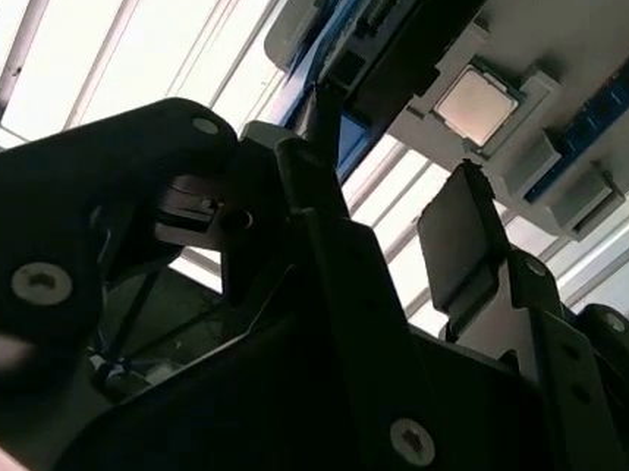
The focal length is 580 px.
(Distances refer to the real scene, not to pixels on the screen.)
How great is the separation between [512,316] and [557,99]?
8.78 inches

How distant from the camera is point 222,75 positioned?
1.019 feet

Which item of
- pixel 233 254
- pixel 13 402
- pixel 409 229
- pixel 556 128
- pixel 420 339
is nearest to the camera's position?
pixel 13 402

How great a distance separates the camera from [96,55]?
0.31m

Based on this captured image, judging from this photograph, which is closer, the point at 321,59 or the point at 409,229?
the point at 321,59

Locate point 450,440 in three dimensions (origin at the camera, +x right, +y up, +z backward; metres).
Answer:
(0.016, -0.023, -0.068)

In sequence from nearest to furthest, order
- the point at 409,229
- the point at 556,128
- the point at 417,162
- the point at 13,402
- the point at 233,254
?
the point at 13,402
the point at 233,254
the point at 556,128
the point at 417,162
the point at 409,229

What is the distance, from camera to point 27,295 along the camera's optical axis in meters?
0.07

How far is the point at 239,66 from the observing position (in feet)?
1.00

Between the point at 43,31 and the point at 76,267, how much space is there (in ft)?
0.93

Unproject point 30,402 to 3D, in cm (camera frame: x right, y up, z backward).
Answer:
(-3.1, -1.8, -6.6)

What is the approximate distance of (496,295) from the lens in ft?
0.38

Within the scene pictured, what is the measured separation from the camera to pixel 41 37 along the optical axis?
309 millimetres

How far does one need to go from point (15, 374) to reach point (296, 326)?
0.03 metres

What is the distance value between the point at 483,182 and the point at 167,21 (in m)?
0.22

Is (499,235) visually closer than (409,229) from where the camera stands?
Yes

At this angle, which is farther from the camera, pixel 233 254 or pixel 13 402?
pixel 233 254

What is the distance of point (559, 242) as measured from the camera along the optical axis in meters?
0.35

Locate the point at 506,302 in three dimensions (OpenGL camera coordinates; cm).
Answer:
(3.6, -1.3, -10.8)

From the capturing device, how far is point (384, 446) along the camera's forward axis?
0.06 meters

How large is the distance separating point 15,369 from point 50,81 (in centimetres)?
30.0

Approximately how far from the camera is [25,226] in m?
0.07

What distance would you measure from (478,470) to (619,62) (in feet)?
0.88
